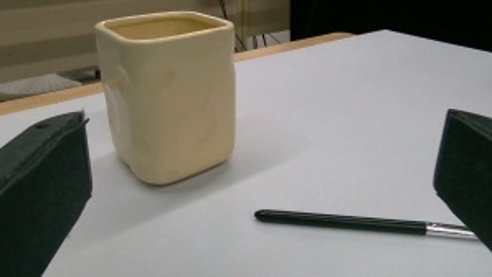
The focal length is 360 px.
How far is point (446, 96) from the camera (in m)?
0.401
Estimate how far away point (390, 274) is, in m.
0.189
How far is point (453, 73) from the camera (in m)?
0.471
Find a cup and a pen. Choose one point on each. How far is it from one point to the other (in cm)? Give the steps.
Cup: at (162, 50), depth: about 21.7 cm
Pen: at (416, 228), depth: about 21.6 cm
Offset across the image: about 18.8 cm
Depth offset = 21.7 - 21.6 = 0.1 cm
Straight-line distance = sqrt(offset across the image^2 + depth offset^2) = sqrt(18.8^2 + 0.1^2) = 18.8 cm
